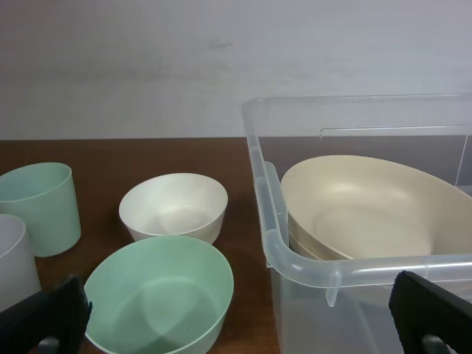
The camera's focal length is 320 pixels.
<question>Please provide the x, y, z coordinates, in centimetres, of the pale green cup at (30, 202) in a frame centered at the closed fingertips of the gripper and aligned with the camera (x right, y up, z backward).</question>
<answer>-20.1, 1.1, -20.6</answer>
